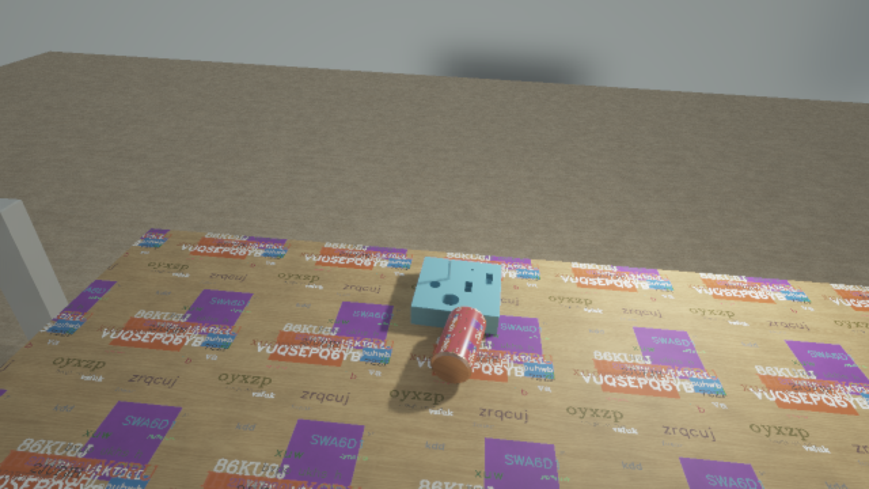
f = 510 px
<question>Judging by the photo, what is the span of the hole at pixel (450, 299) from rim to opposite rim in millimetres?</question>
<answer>33</answer>
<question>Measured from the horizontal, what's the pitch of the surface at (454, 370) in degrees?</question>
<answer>90</answer>
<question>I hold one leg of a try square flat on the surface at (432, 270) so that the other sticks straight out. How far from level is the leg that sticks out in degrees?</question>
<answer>90</answer>
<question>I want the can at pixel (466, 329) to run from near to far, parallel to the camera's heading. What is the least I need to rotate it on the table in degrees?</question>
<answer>15</answer>
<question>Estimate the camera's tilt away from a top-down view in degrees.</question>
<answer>57</answer>
